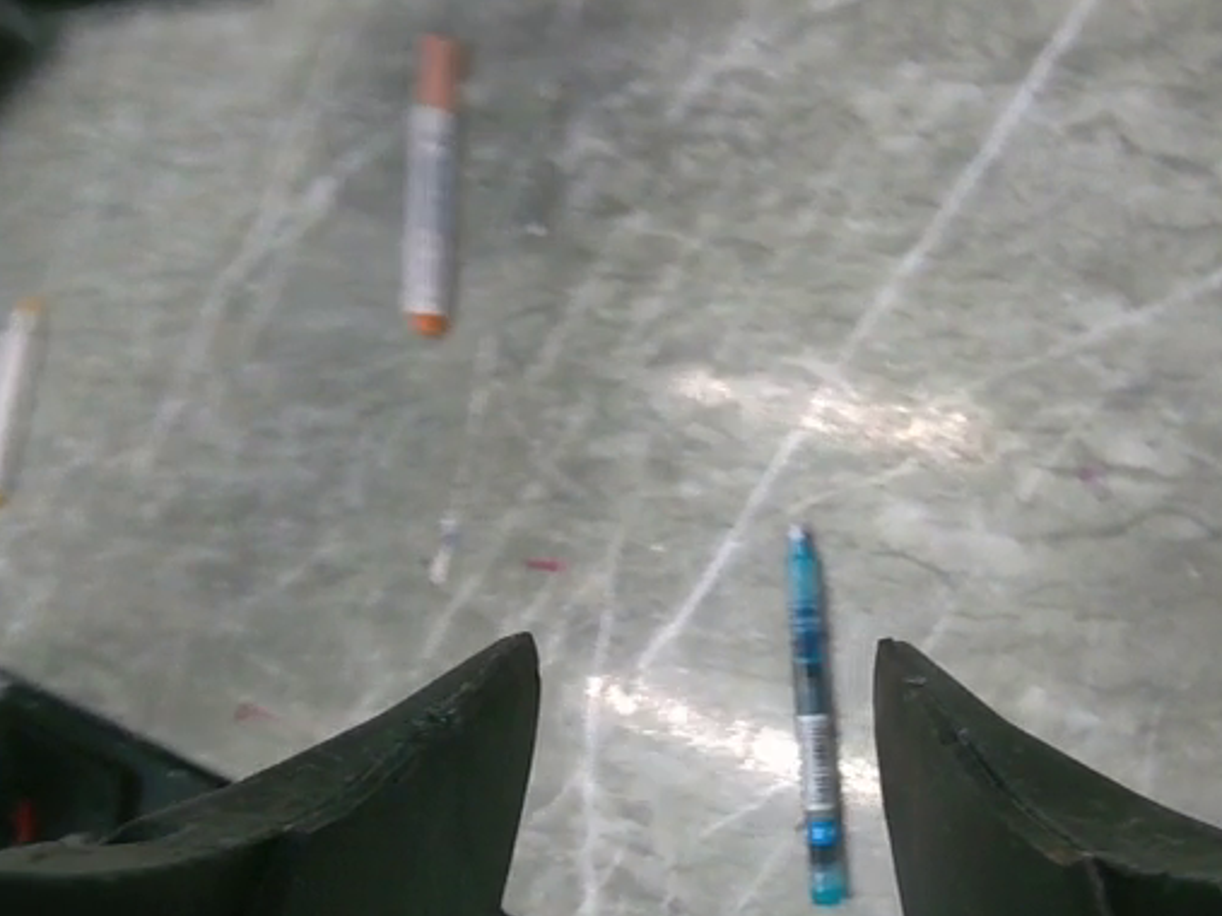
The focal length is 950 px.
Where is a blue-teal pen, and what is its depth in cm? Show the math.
Position in the image: (803, 570)
Opposite edges: (799, 526), (830, 905)
Span in the image = √((830 - 799)² + (905 - 526)²) = 380 px
Real span ≈ 12.0 cm
Depth = focal length × real span / span in the image = 950 × 12.0 / 380 = 30.0 cm
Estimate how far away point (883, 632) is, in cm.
30.1
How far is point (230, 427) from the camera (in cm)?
43.3
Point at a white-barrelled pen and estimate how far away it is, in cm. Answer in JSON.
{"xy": [18, 353], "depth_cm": 50.1}
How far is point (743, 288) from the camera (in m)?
0.330
